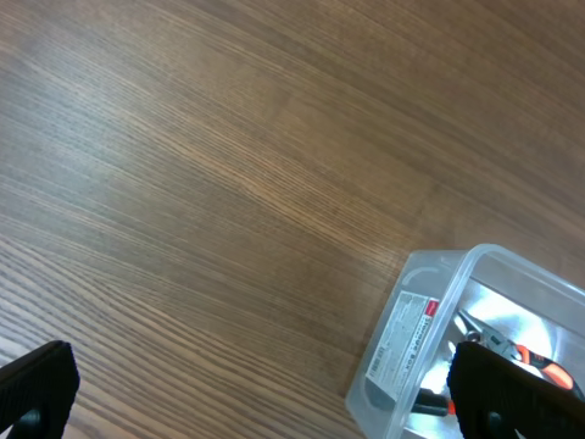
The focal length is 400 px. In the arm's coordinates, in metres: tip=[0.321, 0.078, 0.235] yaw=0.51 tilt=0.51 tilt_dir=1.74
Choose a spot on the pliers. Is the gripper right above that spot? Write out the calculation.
Pliers: pixel (480, 333)
Where the gripper would land: (212, 266)
Offset right in the image: about 0.263 m
Offset up in the image: about -0.069 m
Image right, in the arm's axes = (cos(yaw), sin(yaw)) = (cos(0.51), sin(0.51)) = (0.873, 0.488)
Image up, in the arm's axes = (-sin(yaw), cos(yaw)) = (-0.488, 0.873)
Move = offset right * image right + offset up * image up = 0.263 * (0.873, 0.488) + (-0.069) * (-0.488, 0.873) = (0.263, 0.068) m
Target = tip + move = (0.321, 0.078) + (0.263, 0.068) = (0.584, 0.146) m
Length of the move = sqrt(0.263^2 + 0.068^2) = 0.272 m
Lined up (within 0.02 m)? 0.272 >= 0.02, so no
